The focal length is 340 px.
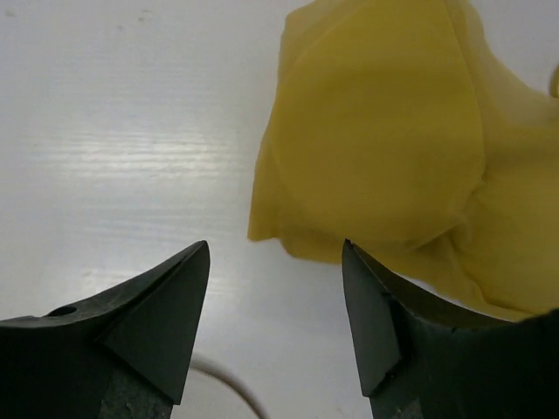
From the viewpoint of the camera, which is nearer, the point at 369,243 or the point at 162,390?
the point at 162,390

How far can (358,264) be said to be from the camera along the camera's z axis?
0.115 m

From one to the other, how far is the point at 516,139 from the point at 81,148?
0.277 m

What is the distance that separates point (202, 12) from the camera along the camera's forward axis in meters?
0.210

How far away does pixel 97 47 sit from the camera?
212 millimetres

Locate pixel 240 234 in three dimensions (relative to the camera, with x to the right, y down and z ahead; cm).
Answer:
(-3.0, 1.7, 22.6)

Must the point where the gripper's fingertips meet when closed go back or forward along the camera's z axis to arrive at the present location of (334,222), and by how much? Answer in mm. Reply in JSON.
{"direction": "forward", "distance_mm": 52}

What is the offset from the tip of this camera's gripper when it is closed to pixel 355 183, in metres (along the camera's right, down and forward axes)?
(0.045, -0.032, 0.047)

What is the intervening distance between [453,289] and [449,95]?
4.81 inches

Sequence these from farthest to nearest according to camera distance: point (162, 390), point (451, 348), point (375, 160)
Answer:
1. point (375, 160)
2. point (162, 390)
3. point (451, 348)

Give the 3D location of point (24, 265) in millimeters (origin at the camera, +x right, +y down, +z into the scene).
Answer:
(-177, 39, 229)

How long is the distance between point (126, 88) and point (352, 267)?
0.598 feet

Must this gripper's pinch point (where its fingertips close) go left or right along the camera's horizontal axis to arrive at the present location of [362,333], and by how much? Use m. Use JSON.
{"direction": "right", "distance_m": 0.029}

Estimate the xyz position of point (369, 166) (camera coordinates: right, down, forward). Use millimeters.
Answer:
(47, -24, 195)

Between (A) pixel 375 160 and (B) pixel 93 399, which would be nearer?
(B) pixel 93 399

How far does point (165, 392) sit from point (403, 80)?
0.179 metres

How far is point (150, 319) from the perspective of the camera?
0.284ft

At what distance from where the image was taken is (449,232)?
0.209 m

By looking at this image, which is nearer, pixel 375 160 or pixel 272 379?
pixel 375 160

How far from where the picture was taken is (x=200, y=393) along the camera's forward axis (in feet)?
0.771

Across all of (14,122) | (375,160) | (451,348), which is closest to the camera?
(451,348)

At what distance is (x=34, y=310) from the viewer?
232 millimetres

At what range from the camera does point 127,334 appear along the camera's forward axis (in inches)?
2.95

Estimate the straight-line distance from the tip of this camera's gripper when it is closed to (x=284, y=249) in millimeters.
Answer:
77

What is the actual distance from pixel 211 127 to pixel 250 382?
0.176m

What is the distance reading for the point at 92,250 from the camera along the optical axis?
8.96 inches

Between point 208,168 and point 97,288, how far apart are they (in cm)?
11.2
